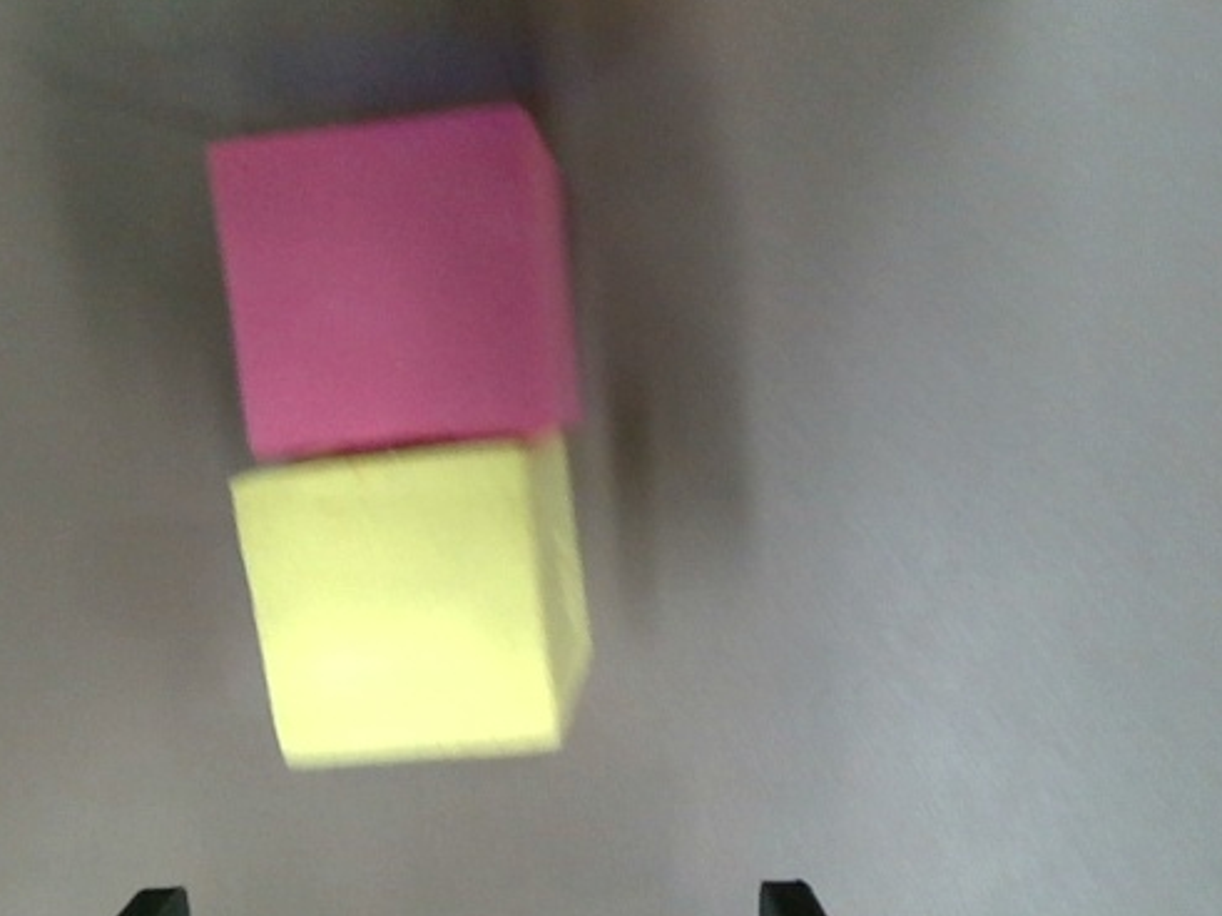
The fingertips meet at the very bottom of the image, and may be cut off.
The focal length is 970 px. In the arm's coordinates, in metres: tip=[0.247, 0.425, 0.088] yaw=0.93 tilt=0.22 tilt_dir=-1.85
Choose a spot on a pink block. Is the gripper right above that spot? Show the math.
Pink block: pixel (394, 252)
Going straight down, the gripper lands at: (567, 705)
Error right in the image ~ -0.020 m
Error up in the image ~ 0.109 m
Image right, in the arm's axes = (cos(yaw), sin(yaw)) = (cos(0.93), sin(0.93)) = (0.598, 0.802)
Image up, in the arm's axes = (-sin(yaw), cos(yaw)) = (-0.802, 0.598)
Move = error right * image right + error up * image up = -0.020 * (0.598, 0.802) + 0.109 * (-0.802, 0.598) = (-0.099, 0.049) m
New position = tip + move = (0.247, 0.425) + (-0.099, 0.049) = (0.148, 0.474) m
Length of the move = sqrt((-0.099)**2 + 0.049**2) = 0.110 m
Lined up (within 0.02 m)? 0.110 >= 0.02, so no
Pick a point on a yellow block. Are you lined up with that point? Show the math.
Yellow block: pixel (416, 583)
Going straight down, the gripper lands at: (567, 705)
Error right in the image ~ -0.016 m
Error up in the image ~ 0.049 m
Image right, in the arm's axes = (cos(yaw), sin(yaw)) = (cos(0.93), sin(0.93)) = (0.598, 0.802)
Image up, in the arm's axes = (-sin(yaw), cos(yaw)) = (-0.802, 0.598)
Move = error right * image right + error up * image up = -0.016 * (0.598, 0.802) + 0.049 * (-0.802, 0.598) = (-0.049, 0.016) m
New position = tip + move = (0.247, 0.425) + (-0.049, 0.016) = (0.198, 0.441) m
Length of the move = sqrt((-0.049)**2 + 0.016**2) = 0.052 m
Lined up (within 0.02 m)? 0.052 >= 0.02, so no
